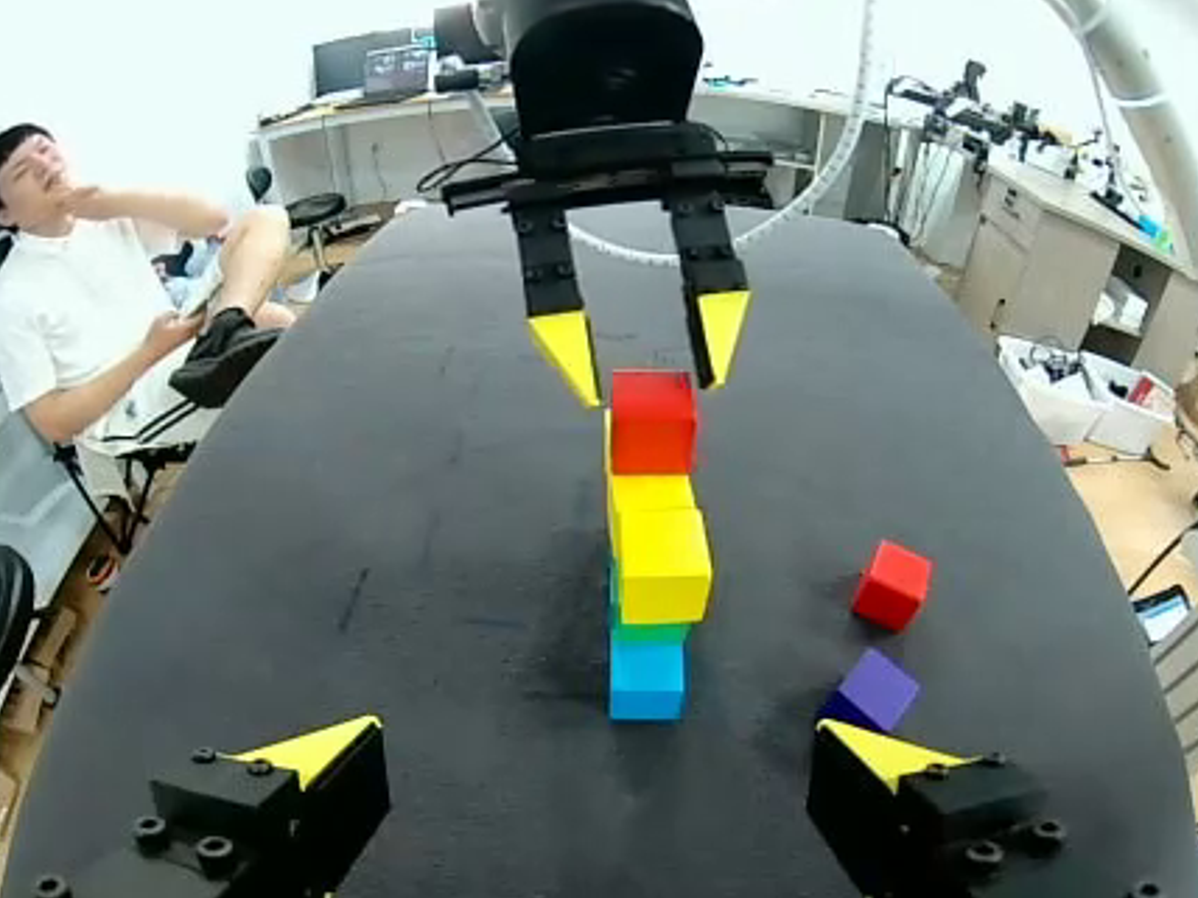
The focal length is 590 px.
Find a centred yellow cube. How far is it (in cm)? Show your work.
Pixel: (664, 555)
Edges: (660, 511), (668, 622)
Size in the image = √((668 - 660)² + (622 - 511)²) = 111 px
Actual size ≈ 4.0 cm
Distance from the camera = focal length · actual size / size in the image = 590 · 4.0 / 111 = 21.3 cm
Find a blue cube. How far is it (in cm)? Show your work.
Pixel: (645, 667)
Edges: (611, 678), (684, 678)
Size in the image = 684 - 611 = 73 px
Actual size ≈ 3.0 cm
Distance from the camera = focal length · actual size / size in the image = 590 · 3.0 / 73 = 24.2 cm
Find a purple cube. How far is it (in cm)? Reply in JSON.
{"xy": [877, 695], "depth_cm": 22.4}
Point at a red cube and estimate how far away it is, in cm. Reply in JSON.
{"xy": [894, 586], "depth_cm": 26.3}
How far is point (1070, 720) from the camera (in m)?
0.231
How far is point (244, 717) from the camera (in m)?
0.241
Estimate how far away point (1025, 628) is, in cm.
27.3
